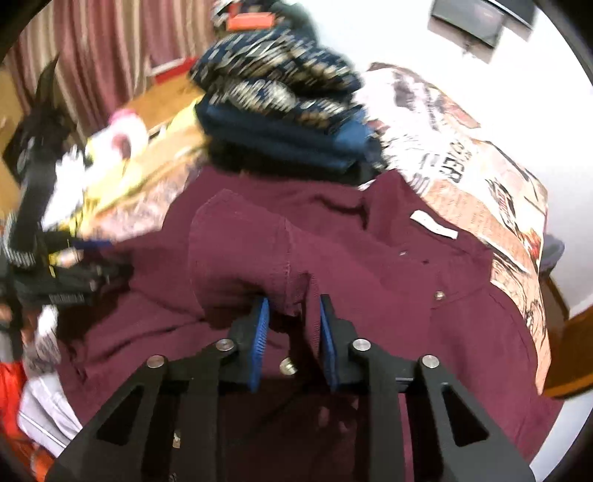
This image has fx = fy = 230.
I need to know: is pixel column 330, row 63 over 0.081 m from the camera? Reply YES or NO.
YES
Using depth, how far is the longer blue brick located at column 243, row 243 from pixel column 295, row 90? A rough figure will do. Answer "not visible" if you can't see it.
not visible
